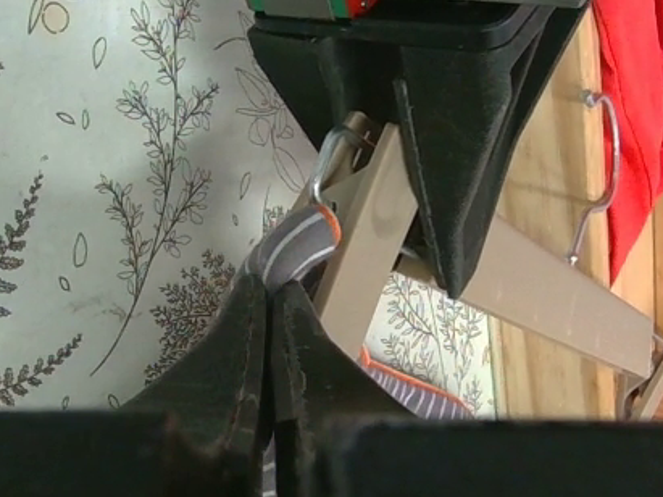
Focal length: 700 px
Prompt: Compute the depth of pixel x=571, y=194 in camera coordinates. Answer in a sentence.
Response: I'd estimate 0.299 m.

Prompt: Check if pixel x=215, y=189 is closer to camera than pixel x=36, y=33. Reply YES or NO.
Response: NO

Prompt: Given pixel x=158, y=367 and pixel x=412, y=141, return the one farther from the camera. Answer in a sentence.
Response: It's pixel x=158, y=367.

Prompt: Guess how far pixel x=360, y=315 is from the lens. Answer in a sentence.
Response: It's about 0.161 m away.

